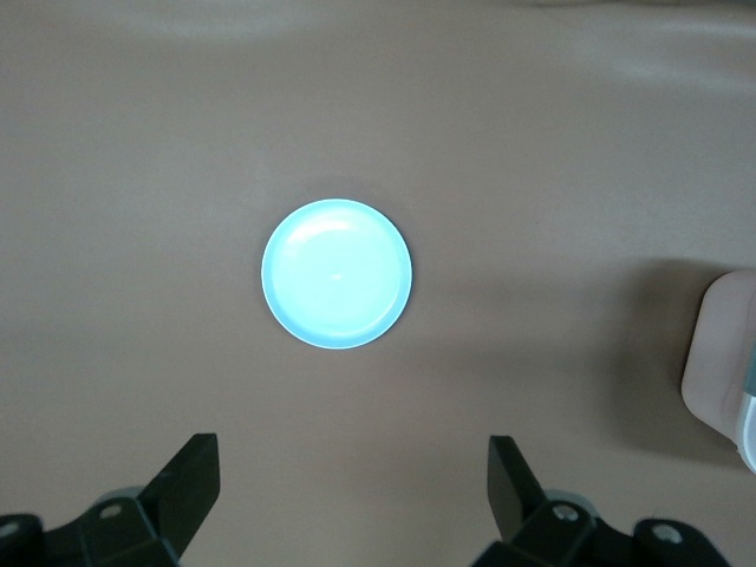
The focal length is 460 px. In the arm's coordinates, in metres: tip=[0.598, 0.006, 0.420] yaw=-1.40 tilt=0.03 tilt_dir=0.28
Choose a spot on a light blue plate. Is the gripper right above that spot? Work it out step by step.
Light blue plate: pixel (337, 266)
Spot straight below the gripper: (375, 319)
Gap right in the image ≈ -0.046 m
Gap up in the image ≈ 0.068 m
Image right, in the arm's axes = (cos(yaw), sin(yaw)) = (cos(-1.40), sin(-1.40)) = (0.170, -0.985)
Image up, in the arm's axes = (-sin(yaw), cos(yaw)) = (0.985, 0.170)
Move = gap right * image right + gap up * image up = -0.046 * (0.170, -0.985) + 0.068 * (0.985, 0.170) = (0.059, 0.057) m
Target = tip + move = (0.598, 0.006) + (0.059, 0.057) = (0.657, 0.063) m
Length of the move = sqrt(0.059^2 + 0.057^2) = 0.082 m
Lined up (within 0.02 m)? 0.082 >= 0.02, so no
